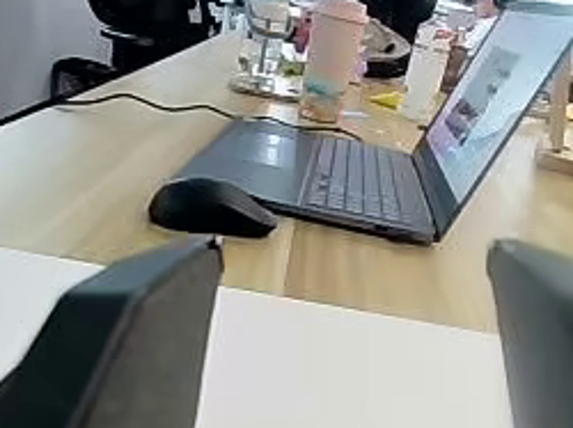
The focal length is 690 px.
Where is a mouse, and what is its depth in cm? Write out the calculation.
Position in the image: (202, 207)
Opposite edges: (152, 200), (269, 212)
Apparent span = √((269 − 152)² + (212 − 200)²) = 118 px
Physical span ≈ 8.2 cm
Depth = focal length × physical span / apparent span = 690 × 8.2 / 118 = 47.9 cm
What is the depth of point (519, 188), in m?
0.816
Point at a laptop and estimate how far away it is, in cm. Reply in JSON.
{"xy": [390, 202], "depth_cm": 61.2}
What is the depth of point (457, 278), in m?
0.500
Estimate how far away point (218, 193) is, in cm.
49.1
